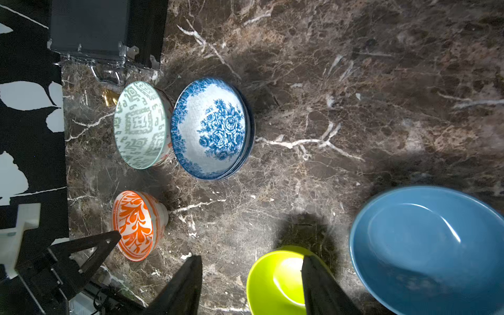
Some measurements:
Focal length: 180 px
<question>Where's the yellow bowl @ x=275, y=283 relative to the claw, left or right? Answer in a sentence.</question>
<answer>It's right for the yellow bowl @ x=275, y=283.</answer>
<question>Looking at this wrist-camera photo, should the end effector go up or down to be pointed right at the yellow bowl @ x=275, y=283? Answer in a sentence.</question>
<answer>Move the hand down.</answer>
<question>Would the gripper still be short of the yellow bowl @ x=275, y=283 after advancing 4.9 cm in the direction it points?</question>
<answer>Yep</answer>
